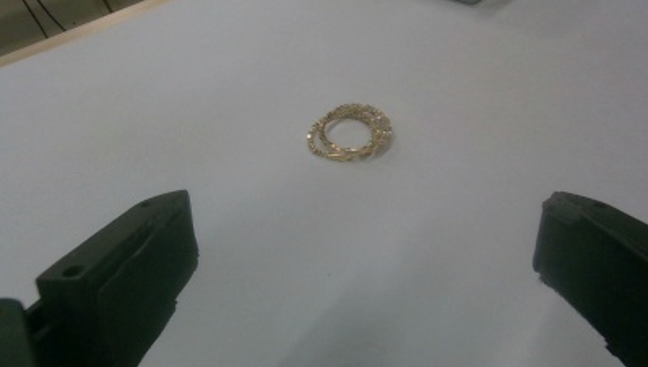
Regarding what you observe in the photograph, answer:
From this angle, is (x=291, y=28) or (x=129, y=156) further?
(x=291, y=28)

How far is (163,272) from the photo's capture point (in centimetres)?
7.6

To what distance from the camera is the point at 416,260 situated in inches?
6.33

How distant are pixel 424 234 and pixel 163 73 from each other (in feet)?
0.816

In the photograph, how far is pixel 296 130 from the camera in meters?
0.227

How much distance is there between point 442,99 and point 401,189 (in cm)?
8.1

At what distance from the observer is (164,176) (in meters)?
0.213

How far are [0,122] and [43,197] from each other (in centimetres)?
11.3

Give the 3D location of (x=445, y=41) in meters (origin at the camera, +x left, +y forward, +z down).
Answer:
(-0.097, 0.277, -0.113)

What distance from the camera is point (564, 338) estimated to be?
13.4 cm

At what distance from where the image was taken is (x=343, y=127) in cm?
22.3

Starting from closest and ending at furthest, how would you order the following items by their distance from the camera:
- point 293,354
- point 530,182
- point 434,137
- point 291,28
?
point 293,354 < point 530,182 < point 434,137 < point 291,28

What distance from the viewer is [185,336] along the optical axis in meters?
0.150

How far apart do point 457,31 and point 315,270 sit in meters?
0.233

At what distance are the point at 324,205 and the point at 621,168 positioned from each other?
6.17 inches

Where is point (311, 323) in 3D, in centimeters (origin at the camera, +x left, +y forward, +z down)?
(0.5, 14.8, 5.9)

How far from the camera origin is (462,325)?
14.1cm

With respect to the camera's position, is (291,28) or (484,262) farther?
(291,28)

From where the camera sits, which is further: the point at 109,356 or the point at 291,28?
the point at 291,28

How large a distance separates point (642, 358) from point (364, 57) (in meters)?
0.247

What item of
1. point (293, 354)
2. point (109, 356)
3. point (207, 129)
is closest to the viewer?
point (109, 356)

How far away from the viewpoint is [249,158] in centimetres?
21.5

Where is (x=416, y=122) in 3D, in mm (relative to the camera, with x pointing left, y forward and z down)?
(-58, 220, -38)
